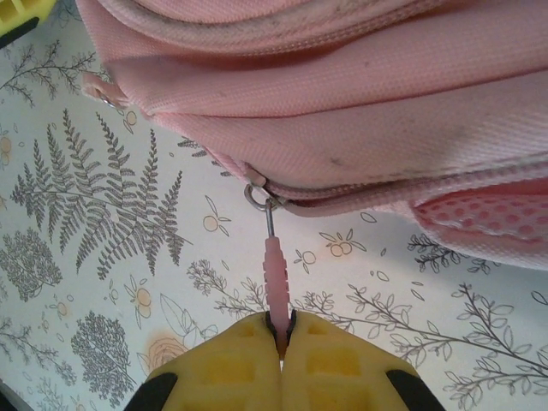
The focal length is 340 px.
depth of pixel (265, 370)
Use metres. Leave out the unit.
0.064
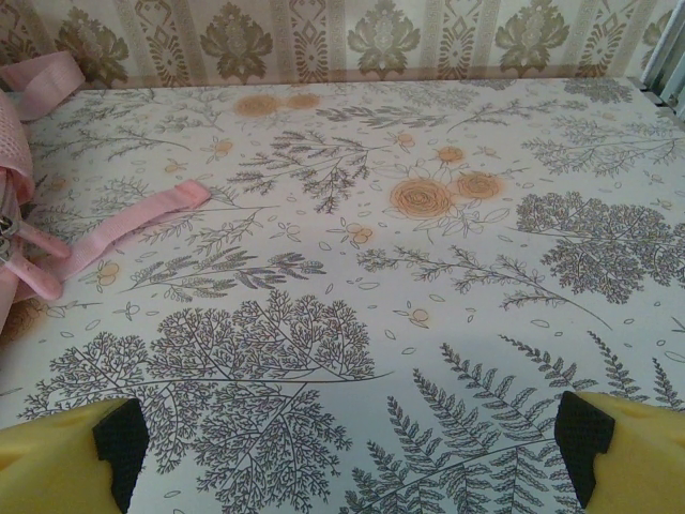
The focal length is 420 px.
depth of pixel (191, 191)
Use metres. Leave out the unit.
0.278
